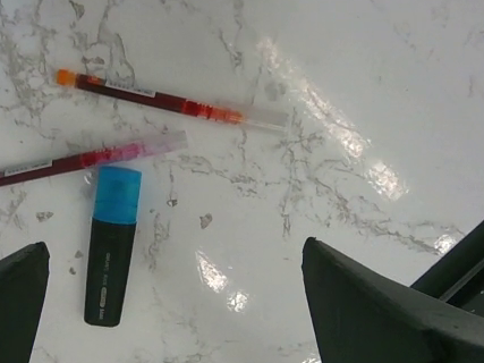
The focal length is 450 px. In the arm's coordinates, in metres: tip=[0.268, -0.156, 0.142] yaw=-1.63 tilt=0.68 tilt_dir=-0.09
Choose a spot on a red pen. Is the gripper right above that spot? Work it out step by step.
Red pen: at (161, 143)
Where the gripper would land: (170, 182)
Offset right in the image ≈ -0.006 m
Offset up in the image ≈ 0.026 m
Image right, in the arm's axes = (cos(yaw), sin(yaw)) = (cos(-1.63), sin(-1.63)) = (-0.059, -0.998)
Image up, in the arm's axes = (-sin(yaw), cos(yaw)) = (0.998, -0.059)
Move = offset right × image right + offset up × image up = -0.006 × (-0.059, -0.998) + 0.026 × (0.998, -0.059) = (0.026, 0.004) m
Target = tip + move = (0.268, -0.156) + (0.026, 0.004) = (0.294, -0.152) m
Length of the move = √(0.026² + 0.004²) = 0.026 m
Lined up (within 0.02 m)? 0.026 ≥ 0.02, so no
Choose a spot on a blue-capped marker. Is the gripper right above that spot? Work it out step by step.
Blue-capped marker: at (118, 185)
Where the gripper would land: (170, 182)
Offset right in the image ≈ -0.031 m
Offset up in the image ≈ 0.001 m
Image right, in the arm's axes = (cos(yaw), sin(yaw)) = (cos(-1.63), sin(-1.63)) = (-0.059, -0.998)
Image up, in the arm's axes = (-sin(yaw), cos(yaw)) = (0.998, -0.059)
Move = offset right × image right + offset up × image up = -0.031 × (-0.059, -0.998) + 0.001 × (0.998, -0.059) = (0.003, 0.031) m
Target = tip + move = (0.268, -0.156) + (0.003, 0.031) = (0.271, -0.125) m
Length of the move = √(0.003² + 0.031²) = 0.031 m
Lined up (within 0.02 m)? 0.031 ≥ 0.02, so no
